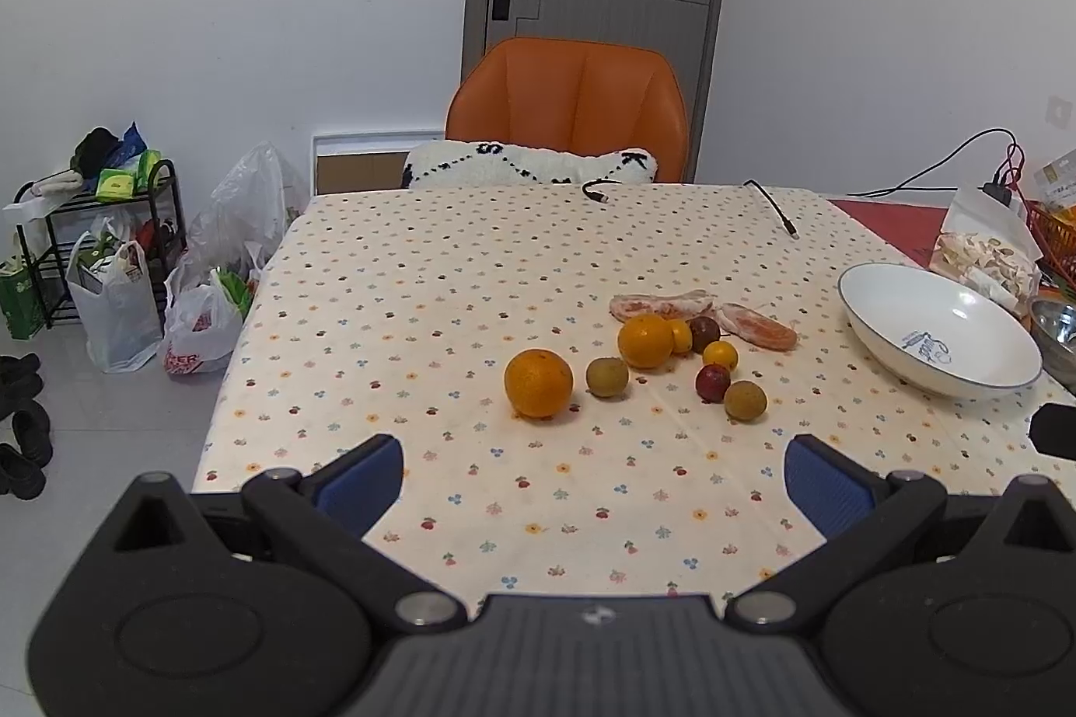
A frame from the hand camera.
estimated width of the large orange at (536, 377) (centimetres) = 4.0
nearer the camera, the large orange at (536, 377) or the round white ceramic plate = large orange
